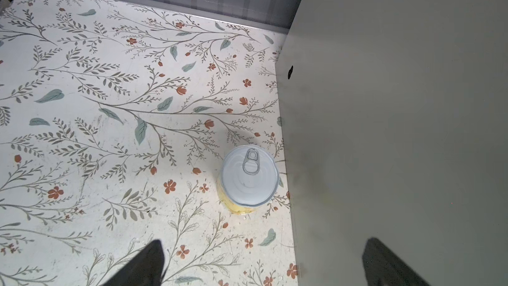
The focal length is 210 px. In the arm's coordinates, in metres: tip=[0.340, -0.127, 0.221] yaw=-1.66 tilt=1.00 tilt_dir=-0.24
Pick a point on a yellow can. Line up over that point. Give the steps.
Yellow can: at (249, 176)
Where the gripper would land: (223, 257)
Offset right in the image ≈ 0.021 m
Offset up in the image ≈ 0.081 m
Image right, in the arm's axes = (cos(yaw), sin(yaw)) = (cos(-1.66), sin(-1.66)) = (-0.089, -0.996)
Image up, in the arm's axes = (-sin(yaw), cos(yaw)) = (0.996, -0.089)
Move = offset right * image right + offset up * image up = 0.021 * (-0.089, -0.996) + 0.081 * (0.996, -0.089) = (0.079, -0.028) m
Goal = tip + move = (0.340, -0.127) + (0.079, -0.028) = (0.419, -0.155) m
Distance to move = sqrt(0.079^2 + (-0.028)^2) = 0.084 m
Lined up already (within 0.02 m)? 0.084 >= 0.02, so no
